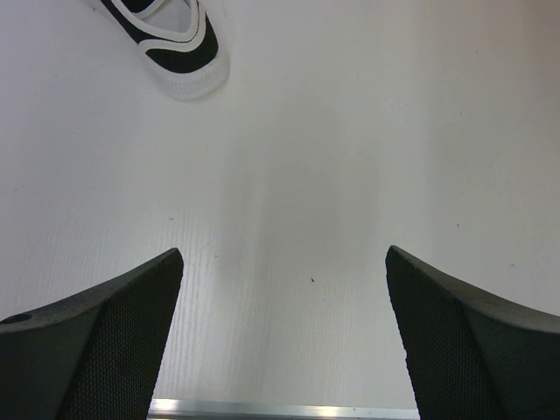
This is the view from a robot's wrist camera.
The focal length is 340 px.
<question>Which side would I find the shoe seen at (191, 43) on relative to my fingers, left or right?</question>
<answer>left</answer>
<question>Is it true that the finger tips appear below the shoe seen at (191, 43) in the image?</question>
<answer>yes</answer>
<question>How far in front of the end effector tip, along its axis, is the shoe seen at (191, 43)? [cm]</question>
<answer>22.6</answer>
